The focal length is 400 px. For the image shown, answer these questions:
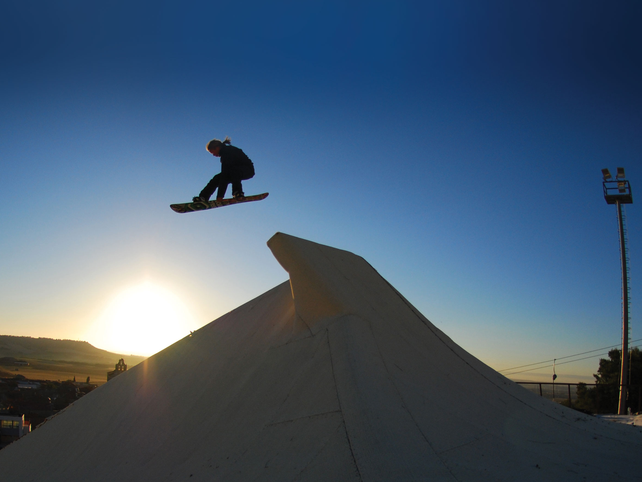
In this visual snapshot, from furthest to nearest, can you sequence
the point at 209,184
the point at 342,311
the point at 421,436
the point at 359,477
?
the point at 209,184, the point at 342,311, the point at 421,436, the point at 359,477

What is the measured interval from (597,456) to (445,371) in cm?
147

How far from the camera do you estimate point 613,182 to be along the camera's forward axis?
72.4ft

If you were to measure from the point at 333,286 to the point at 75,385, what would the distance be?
38330 mm

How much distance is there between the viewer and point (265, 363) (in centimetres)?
445

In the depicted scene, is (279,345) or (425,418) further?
(279,345)

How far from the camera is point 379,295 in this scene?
18.5 ft

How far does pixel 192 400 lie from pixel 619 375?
3911 centimetres

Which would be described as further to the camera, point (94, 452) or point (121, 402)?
point (121, 402)

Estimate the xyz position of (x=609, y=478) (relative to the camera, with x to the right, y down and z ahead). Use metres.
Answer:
(2.12, 1.75, 3.01)

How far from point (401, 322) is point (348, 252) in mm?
1930

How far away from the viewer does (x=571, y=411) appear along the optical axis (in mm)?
4917

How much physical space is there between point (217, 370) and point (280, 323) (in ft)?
3.29

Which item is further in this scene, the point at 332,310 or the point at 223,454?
the point at 332,310

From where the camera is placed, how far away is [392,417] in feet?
9.96

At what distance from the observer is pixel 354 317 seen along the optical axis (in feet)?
13.9

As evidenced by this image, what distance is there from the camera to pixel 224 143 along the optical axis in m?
7.88

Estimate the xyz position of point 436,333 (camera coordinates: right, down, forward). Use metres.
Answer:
(1.57, 1.27, 5.55)

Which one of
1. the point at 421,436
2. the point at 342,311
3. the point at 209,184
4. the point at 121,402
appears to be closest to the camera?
the point at 421,436

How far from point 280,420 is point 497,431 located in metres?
1.90

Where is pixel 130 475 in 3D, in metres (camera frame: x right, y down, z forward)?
(-1.85, 2.28, 3.87)

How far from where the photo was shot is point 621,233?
67.6 feet

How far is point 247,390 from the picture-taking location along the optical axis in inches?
163
